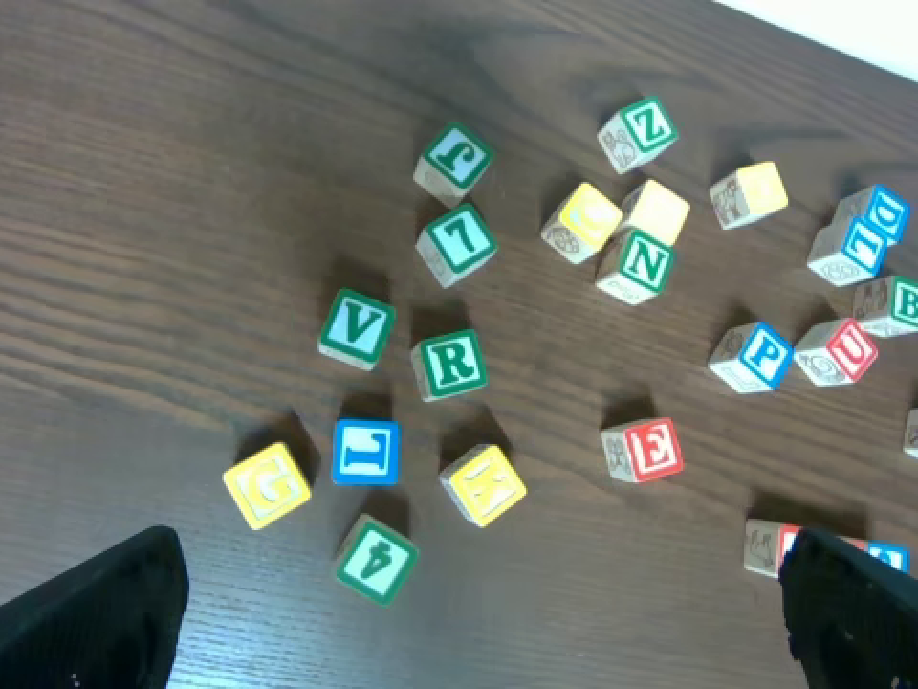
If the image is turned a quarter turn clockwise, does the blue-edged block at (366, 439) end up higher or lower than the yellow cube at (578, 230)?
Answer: Higher
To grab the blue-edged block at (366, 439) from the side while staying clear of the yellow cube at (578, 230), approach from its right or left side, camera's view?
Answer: Left
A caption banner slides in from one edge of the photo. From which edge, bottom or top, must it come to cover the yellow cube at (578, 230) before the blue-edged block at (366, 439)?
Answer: Top
